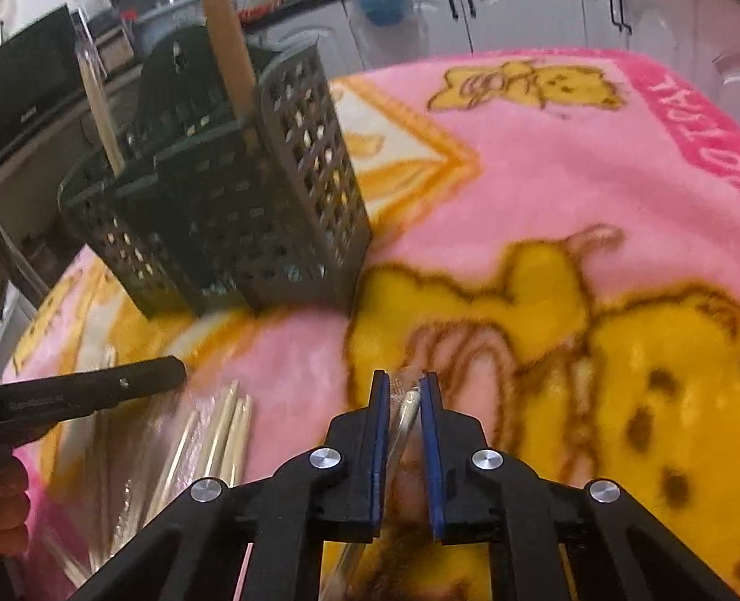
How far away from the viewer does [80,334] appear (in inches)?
11.20

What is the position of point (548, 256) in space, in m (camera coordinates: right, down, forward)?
(0.087, -0.021, 0.173)

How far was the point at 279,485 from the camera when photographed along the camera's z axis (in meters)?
0.065

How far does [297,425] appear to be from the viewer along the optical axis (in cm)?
16.0

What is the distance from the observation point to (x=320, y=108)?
0.545 feet

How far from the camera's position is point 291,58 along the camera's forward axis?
13.7 cm

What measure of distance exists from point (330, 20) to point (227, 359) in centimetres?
139.4

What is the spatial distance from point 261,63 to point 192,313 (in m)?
0.161

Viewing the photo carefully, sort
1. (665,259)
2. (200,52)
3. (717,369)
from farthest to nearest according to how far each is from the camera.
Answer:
(200,52) > (665,259) > (717,369)

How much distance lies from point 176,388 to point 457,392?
0.154 m

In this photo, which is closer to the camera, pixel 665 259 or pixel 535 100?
pixel 665 259

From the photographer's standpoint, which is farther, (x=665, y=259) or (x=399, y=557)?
(x=665, y=259)

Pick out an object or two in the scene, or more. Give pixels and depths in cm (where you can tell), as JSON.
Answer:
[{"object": "dark green slotted utensil caddy", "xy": [233, 205], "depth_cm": 15.9}, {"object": "black microwave", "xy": [9, 87]}]

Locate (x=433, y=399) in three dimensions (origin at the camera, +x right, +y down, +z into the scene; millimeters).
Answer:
(17, 28, 103)

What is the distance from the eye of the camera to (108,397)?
0.456 feet

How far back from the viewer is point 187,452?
0.545ft

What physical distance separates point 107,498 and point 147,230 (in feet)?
0.505

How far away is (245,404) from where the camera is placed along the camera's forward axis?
0.572ft
